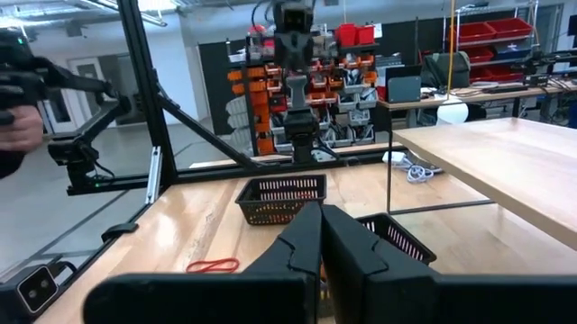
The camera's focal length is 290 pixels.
width across the black basket at (291, 189): 5.9 in
the black basket at (291, 189) depth estimate: 23.3 in
